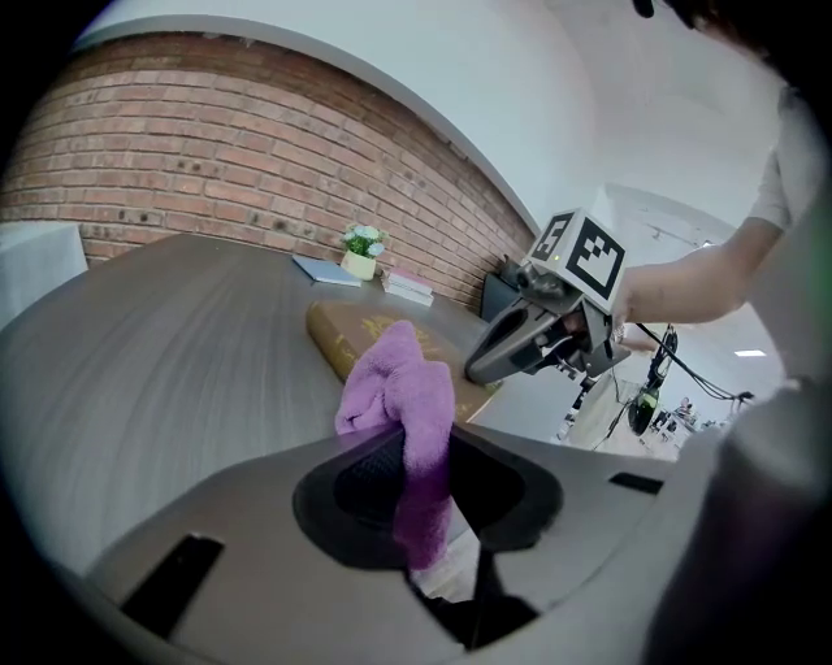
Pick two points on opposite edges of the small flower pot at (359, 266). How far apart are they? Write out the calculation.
Actual size ≈ 11.2 cm
Edge pixels: (343, 261), (374, 271)
Size in the image = √((374 − 343)² + (271 − 261)²) = 33 px
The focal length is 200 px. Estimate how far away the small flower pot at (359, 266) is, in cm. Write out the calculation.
Distance from the camera = focal length × actual size / size in the image = 200 × 11.2 / 33 = 67.9 cm
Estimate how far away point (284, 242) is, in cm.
57.0
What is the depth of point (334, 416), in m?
0.15
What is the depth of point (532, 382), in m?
0.41
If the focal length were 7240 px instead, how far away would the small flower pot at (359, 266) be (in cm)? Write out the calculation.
Distance from the camera = focal length × actual size / size in the image = 7240 × 11.2 / 33 = 2457.2 cm
